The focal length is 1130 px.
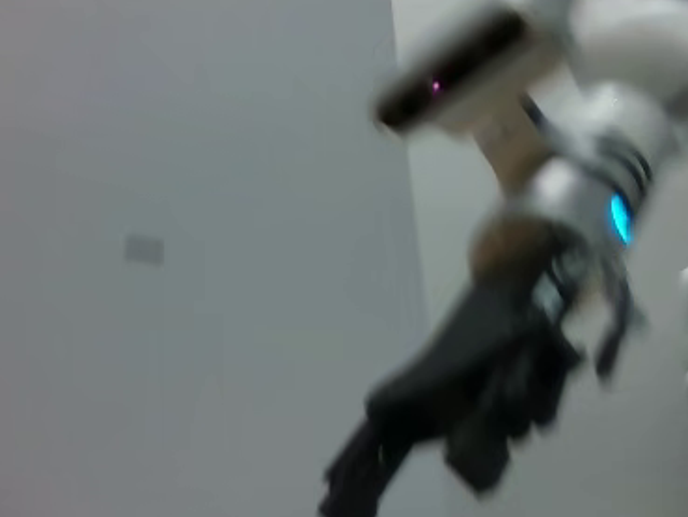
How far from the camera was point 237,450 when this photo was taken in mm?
828

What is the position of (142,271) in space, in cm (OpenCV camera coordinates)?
(-14.8, 0.9, 82.8)

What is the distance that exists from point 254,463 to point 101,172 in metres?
0.242

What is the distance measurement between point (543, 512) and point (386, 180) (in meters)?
1.678

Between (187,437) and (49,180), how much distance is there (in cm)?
21.7

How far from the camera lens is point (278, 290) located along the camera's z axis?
0.820m

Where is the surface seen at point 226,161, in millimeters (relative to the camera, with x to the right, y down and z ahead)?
(-85, -70, 819)

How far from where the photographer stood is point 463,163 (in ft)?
7.670

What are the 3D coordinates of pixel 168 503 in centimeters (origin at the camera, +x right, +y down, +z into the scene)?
(-13.0, 18.3, 83.4)

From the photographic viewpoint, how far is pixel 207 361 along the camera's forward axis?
0.827m

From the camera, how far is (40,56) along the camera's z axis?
2.709 ft

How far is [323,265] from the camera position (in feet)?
2.680

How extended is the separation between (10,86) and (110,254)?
0.474 feet

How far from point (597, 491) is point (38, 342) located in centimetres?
171.3

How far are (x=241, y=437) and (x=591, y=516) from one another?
165.8 cm

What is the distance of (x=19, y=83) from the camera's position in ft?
2.716

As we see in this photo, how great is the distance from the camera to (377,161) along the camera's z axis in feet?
2.663

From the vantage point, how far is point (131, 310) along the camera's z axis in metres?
0.830
